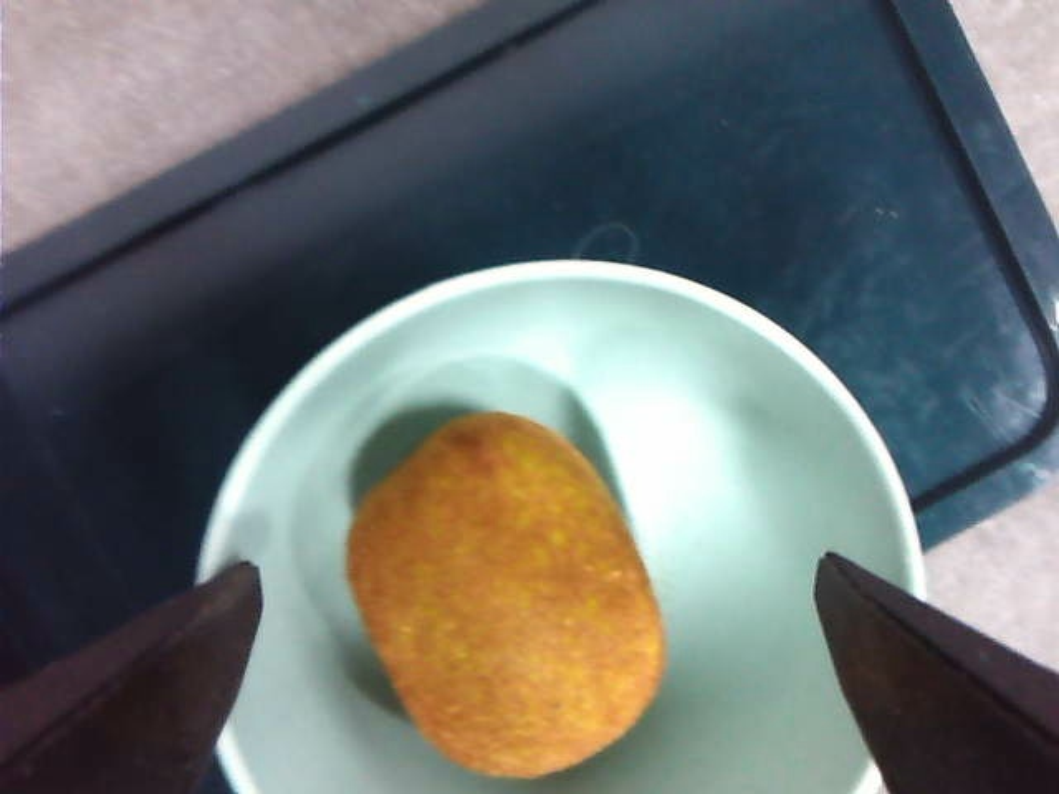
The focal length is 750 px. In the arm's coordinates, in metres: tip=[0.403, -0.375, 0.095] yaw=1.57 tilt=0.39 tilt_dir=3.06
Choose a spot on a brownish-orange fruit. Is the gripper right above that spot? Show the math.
Brownish-orange fruit: pixel (505, 594)
Going straight down, the gripper lands at: (544, 558)
Gap right in the picture ~ -0.007 m
Gap up in the picture ~ -0.007 m
Picture right, in the arm's axes = (cos(yaw), sin(yaw)) = (cos(1.57), sin(1.57)) = (0.001, 1.000)
Picture up, in the arm's axes = (-sin(yaw), cos(yaw)) = (-1.000, 0.001)
Move = gap right * picture right + gap up * picture up = -0.007 * (0.001, 1.000) + (-0.007) * (-1.000, 0.001) = (0.007, -0.007) m
Goal = tip + move = (0.403, -0.375) + (0.007, -0.007) = (0.410, -0.382) m
Length of the move = sqrt(0.007**2 + (-0.007)**2) = 0.010 m
Lined up (within 0.02 m)? 0.010 < 0.02, so yes
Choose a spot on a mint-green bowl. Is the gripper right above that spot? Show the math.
Mint-green bowl: pixel (730, 447)
Going straight down, the gripper lands at: (544, 558)
Gap right in the picture ~ 0.045 m
Gap up in the picture ~ 0.019 m
Picture right, in the arm's axes = (cos(yaw), sin(yaw)) = (cos(1.57), sin(1.57)) = (0.001, 1.000)
Picture up, in the arm's axes = (-sin(yaw), cos(yaw)) = (-1.000, 0.001)
Move = gap right * picture right + gap up * picture up = 0.045 * (0.001, 1.000) + 0.019 * (-1.000, 0.001) = (-0.019, 0.045) m
Goal = tip + move = (0.403, -0.375) + (-0.019, 0.045) = (0.384, -0.330) m
Length of the move = sqrt((-0.019)**2 + 0.045**2) = 0.049 m
Lined up (within 0.02 m)? 0.049 >= 0.02, so no
